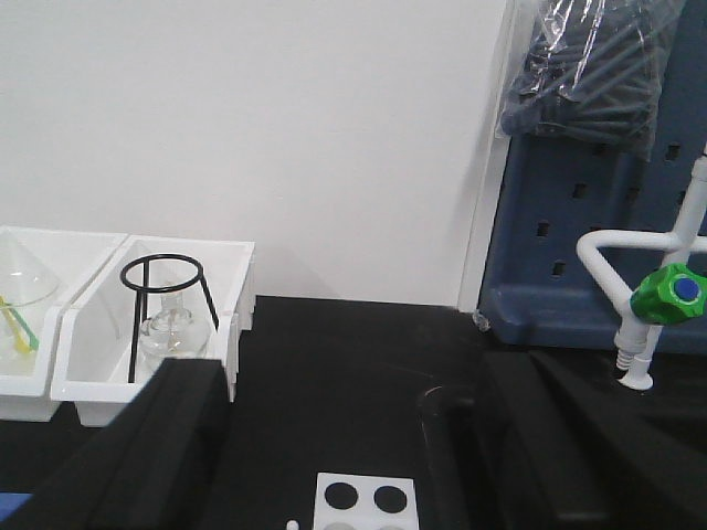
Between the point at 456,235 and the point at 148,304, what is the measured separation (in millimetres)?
400

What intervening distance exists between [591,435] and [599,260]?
1.593ft

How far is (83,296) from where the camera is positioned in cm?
54.5

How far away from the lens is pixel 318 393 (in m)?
0.609

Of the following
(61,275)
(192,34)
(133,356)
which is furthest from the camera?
(61,275)

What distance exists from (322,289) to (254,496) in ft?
1.129

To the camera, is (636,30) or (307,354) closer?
(636,30)

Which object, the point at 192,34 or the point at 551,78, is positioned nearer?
the point at 551,78

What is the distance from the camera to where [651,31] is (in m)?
0.565

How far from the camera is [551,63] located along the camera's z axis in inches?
22.47

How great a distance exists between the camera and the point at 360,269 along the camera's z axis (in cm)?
77.4

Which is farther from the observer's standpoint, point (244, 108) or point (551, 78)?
point (244, 108)

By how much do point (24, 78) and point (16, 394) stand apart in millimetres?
382

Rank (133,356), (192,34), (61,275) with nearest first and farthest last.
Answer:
(133,356) → (192,34) → (61,275)

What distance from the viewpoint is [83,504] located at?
0.070m

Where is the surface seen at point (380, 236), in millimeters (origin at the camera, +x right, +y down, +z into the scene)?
(36, -19, 752)

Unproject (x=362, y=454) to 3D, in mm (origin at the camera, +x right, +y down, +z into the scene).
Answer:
(8, 197, 536)

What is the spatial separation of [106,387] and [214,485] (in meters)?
0.131

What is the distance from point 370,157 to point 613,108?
279mm

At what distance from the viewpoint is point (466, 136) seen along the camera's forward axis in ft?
2.270

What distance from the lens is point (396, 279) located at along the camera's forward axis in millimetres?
782

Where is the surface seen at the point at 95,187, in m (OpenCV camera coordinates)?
(-0.335, -0.083, 0.719)

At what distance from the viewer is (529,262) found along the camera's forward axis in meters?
0.737
